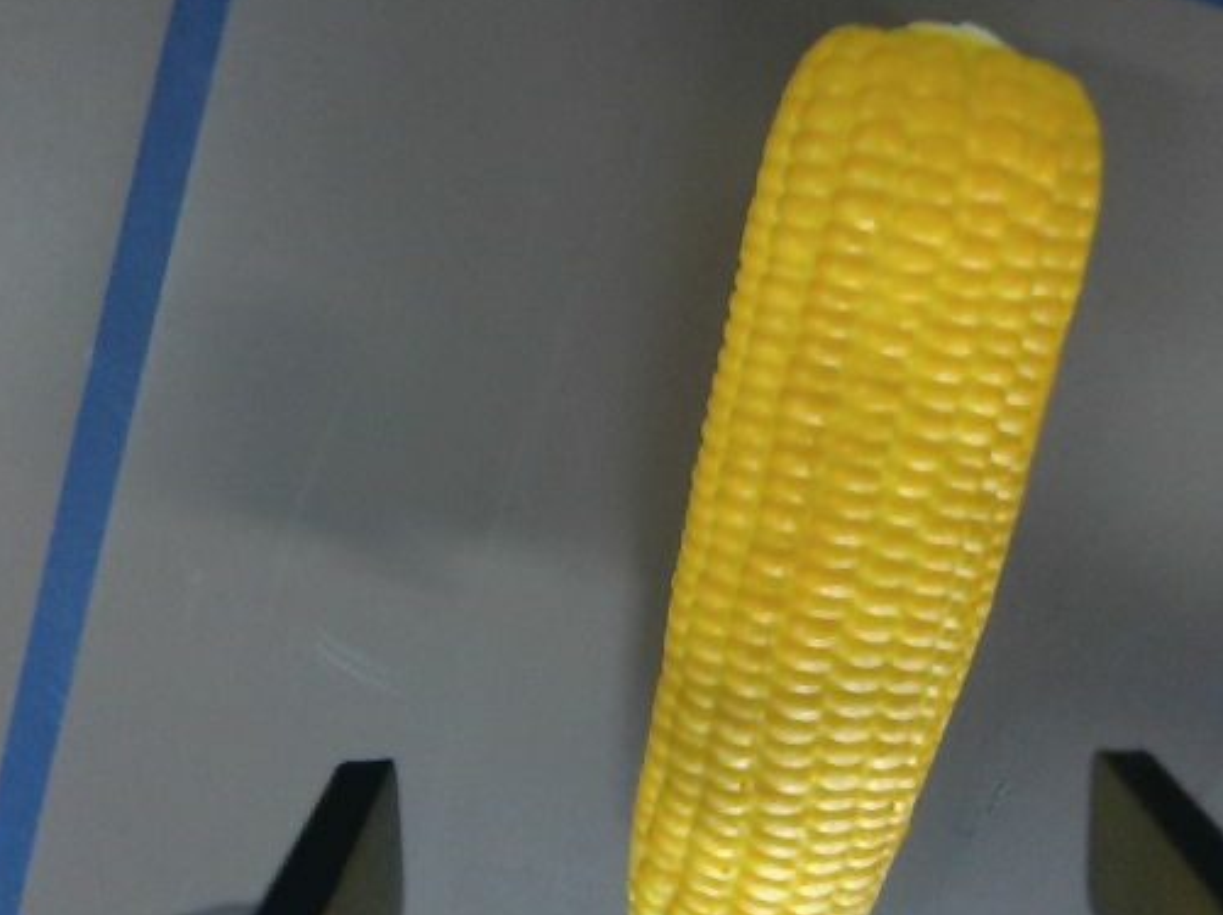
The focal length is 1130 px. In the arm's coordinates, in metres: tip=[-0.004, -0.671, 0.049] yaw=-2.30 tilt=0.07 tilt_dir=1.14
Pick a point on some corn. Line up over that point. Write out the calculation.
Corn: pixel (928, 179)
Spot straight below the gripper: (733, 767)
Offset right in the picture: about 0.025 m
Offset up in the picture: about 0.084 m
Picture right, in the arm's axes = (cos(yaw), sin(yaw)) = (cos(-2.30), sin(-2.30)) = (-0.666, -0.746)
Picture up, in the arm's axes = (-sin(yaw), cos(yaw)) = (0.746, -0.666)
Move = offset right * picture right + offset up * picture up = 0.025 * (-0.666, -0.746) + 0.084 * (0.746, -0.666) = (0.046, -0.075) m
Goal = tip + move = (-0.004, -0.671) + (0.046, -0.075) = (0.042, -0.746) m
Distance to move = sqrt(0.046^2 + (-0.075)^2) = 0.088 m
Lined up to begin with (within 0.02 m)? 0.088 >= 0.02, so no
